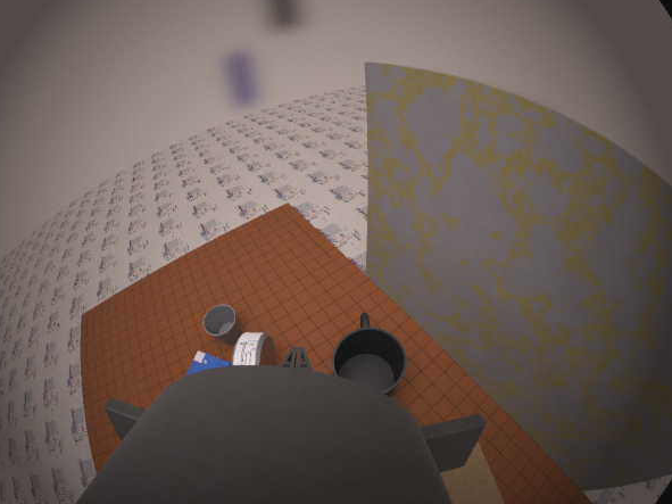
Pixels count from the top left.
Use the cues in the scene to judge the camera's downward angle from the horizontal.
~46°

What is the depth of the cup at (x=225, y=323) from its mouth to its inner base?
~4 cm

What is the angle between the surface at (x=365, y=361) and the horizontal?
~0°

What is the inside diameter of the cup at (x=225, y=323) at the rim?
~5 cm

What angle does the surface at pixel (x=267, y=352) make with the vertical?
~0°

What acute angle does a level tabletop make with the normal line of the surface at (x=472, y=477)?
~37°

